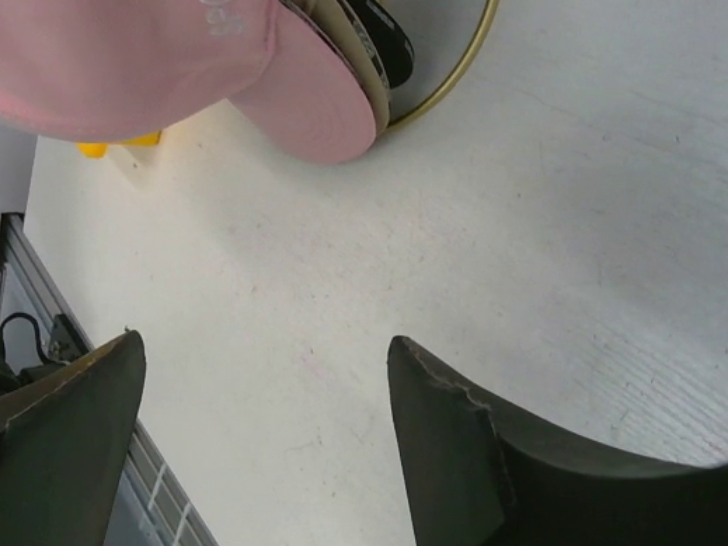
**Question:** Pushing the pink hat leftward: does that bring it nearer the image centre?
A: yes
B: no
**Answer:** B

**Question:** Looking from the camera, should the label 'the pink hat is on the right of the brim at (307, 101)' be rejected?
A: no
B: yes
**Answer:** B

